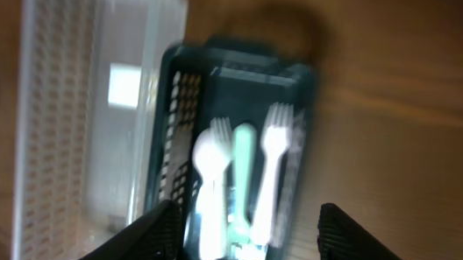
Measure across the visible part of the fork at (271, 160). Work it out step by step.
Physical size ≈ 15.8 cm
Endpoints: (258, 245), (281, 104)
Size in pixels = √((281 − 258)² + (245 − 104)²) = 143 px
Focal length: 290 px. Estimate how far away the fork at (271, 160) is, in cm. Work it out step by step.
Depth = focal length × physical size ÷ size in pixels = 290 × 15.8 ÷ 143 = 32.0 cm
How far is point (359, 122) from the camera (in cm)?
29.8
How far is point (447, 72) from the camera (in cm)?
28.0
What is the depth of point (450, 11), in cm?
27.4
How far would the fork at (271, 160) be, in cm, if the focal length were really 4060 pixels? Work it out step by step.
Depth = focal length × physical size ÷ size in pixels = 4060 × 15.8 ÷ 143 = 448.6 cm
